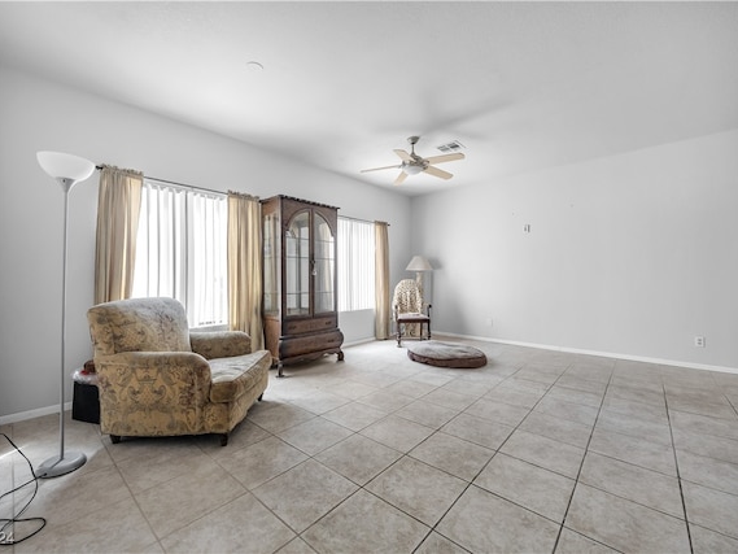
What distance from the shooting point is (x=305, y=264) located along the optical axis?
4.01 m

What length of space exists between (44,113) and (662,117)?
5.84 m

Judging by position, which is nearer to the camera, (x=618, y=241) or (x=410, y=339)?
(x=618, y=241)

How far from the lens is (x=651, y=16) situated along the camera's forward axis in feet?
6.97

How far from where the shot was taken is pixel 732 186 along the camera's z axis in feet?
12.8

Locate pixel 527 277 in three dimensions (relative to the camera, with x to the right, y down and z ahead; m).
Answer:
(2.54, 0.00, 5.29)

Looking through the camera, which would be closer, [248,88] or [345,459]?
[345,459]

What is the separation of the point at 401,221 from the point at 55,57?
5128 millimetres

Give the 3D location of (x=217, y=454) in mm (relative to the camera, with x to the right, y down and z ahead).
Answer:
(-968, 1127, 1987)

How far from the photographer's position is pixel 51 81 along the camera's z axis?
2.56 meters

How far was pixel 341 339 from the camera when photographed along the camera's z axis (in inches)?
169

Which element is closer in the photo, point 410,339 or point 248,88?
point 248,88

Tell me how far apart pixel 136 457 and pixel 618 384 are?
430 cm

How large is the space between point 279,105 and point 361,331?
369 cm

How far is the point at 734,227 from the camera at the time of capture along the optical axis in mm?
3877

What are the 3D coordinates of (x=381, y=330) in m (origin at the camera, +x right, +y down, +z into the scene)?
(0.21, 0.96, 5.75)

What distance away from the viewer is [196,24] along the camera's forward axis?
80.9 inches

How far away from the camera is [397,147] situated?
4090mm

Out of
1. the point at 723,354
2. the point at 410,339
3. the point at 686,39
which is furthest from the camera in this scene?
the point at 410,339

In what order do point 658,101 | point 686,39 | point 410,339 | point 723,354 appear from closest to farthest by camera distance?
point 686,39, point 658,101, point 723,354, point 410,339

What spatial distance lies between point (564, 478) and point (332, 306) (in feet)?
9.96

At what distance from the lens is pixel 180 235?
11.0 ft

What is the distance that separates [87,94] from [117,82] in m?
0.40
